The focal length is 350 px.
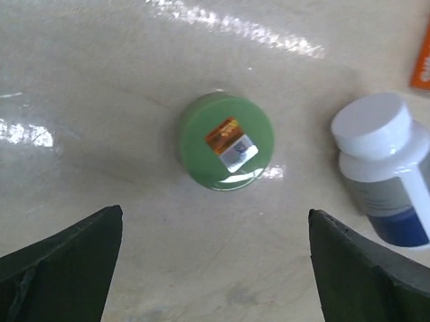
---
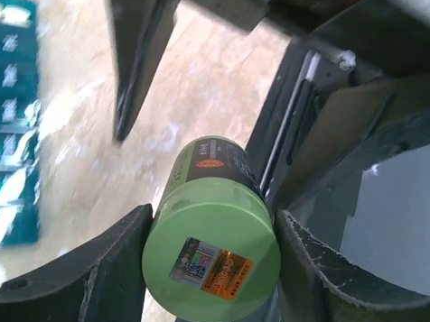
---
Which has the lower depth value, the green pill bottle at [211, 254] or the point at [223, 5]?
the green pill bottle at [211, 254]
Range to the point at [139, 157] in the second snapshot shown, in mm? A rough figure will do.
about 328 mm
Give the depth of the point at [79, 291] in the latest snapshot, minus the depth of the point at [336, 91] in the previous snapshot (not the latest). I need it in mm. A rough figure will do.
-127 mm
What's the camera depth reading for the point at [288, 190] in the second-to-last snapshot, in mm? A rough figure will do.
about 215 mm
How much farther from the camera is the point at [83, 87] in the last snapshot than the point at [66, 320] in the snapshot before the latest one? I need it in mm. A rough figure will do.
221 mm
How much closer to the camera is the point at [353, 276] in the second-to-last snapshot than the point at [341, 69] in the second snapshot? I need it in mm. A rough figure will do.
381 mm
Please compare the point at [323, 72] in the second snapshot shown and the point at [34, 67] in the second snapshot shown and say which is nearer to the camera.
the point at [34, 67] in the second snapshot shown
